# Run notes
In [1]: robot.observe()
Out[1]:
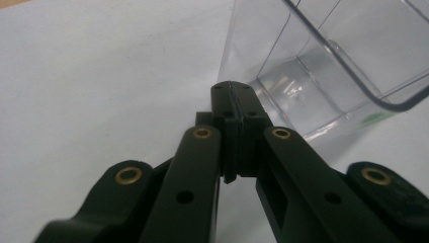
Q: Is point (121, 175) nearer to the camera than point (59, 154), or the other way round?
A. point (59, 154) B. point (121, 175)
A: B.
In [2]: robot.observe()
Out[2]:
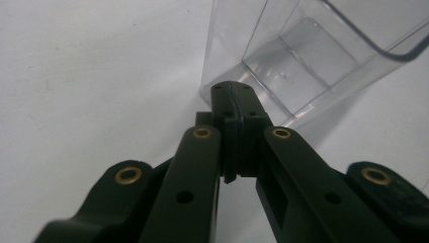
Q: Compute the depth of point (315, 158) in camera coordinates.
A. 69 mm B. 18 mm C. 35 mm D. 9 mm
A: A.
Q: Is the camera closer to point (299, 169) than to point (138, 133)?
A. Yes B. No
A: A.
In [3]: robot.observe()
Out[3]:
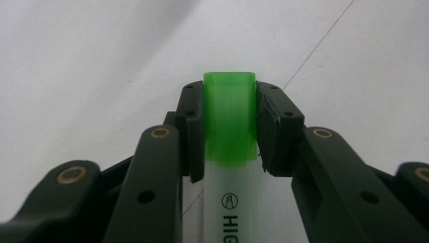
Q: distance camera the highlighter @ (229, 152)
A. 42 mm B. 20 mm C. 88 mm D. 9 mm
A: C.
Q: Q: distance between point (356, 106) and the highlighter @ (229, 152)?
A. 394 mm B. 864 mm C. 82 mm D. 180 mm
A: C.
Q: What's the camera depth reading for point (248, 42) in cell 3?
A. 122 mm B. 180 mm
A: A.
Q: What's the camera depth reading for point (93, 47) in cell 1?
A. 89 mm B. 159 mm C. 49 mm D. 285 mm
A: B.
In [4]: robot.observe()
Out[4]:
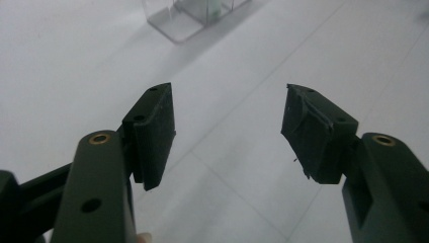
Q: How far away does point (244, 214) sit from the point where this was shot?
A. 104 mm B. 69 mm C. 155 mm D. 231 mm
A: C.
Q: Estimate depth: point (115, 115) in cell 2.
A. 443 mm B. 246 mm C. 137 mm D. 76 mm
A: C.
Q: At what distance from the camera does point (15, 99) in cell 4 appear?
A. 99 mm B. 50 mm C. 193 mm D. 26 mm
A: C.
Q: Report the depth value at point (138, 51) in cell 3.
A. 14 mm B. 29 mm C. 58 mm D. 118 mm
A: D.
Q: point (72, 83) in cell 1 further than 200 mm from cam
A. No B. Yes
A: A.
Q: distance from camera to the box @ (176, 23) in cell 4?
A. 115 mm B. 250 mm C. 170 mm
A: B.
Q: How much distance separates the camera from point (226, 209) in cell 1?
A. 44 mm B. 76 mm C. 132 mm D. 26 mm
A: C.
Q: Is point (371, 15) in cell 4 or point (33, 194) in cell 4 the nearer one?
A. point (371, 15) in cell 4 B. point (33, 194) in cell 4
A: B.
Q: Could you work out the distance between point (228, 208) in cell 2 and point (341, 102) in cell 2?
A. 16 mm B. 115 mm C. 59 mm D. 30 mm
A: B.
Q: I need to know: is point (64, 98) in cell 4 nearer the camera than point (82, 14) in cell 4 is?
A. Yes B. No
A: A.
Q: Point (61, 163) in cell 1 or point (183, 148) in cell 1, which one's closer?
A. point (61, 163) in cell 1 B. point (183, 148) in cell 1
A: B.
